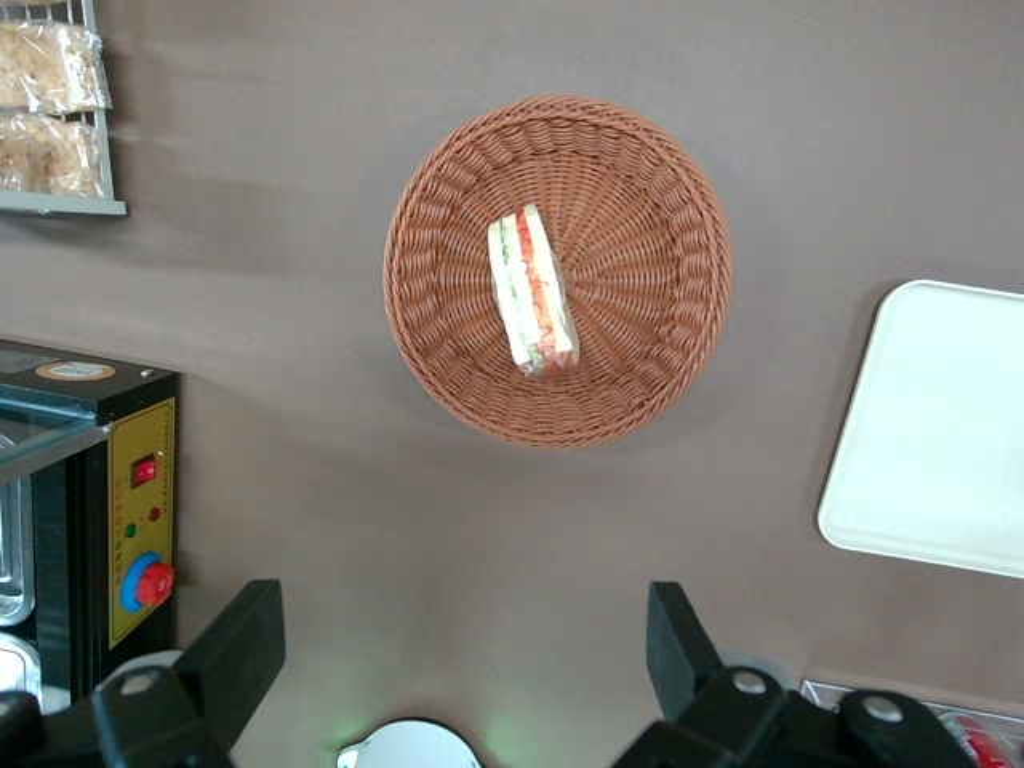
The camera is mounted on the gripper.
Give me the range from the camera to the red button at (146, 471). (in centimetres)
59.2 cm
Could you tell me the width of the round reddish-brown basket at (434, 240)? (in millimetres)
290 mm
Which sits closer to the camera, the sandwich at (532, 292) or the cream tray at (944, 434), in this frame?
the sandwich
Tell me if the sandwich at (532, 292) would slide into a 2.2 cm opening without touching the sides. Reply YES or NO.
NO
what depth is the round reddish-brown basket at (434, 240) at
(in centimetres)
55.6 cm
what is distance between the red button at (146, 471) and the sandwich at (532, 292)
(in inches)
16.3 in
